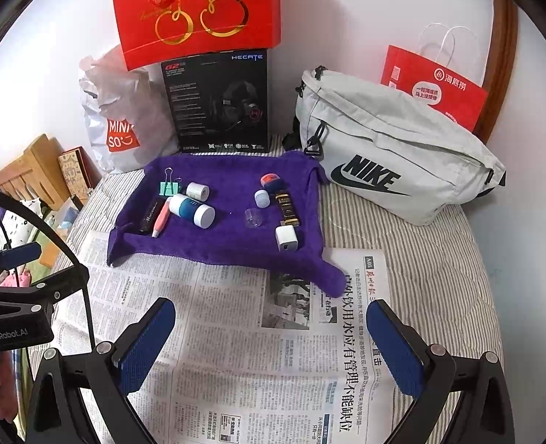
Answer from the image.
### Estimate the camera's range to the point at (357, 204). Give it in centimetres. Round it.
39 centimetres.

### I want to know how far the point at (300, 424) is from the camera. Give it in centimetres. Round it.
18 centimetres.

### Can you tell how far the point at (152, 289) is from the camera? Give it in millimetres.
288 millimetres.

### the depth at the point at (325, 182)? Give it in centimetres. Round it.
42 centimetres.

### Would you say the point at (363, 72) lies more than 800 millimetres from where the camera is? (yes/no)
No.

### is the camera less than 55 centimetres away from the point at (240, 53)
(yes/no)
Yes.

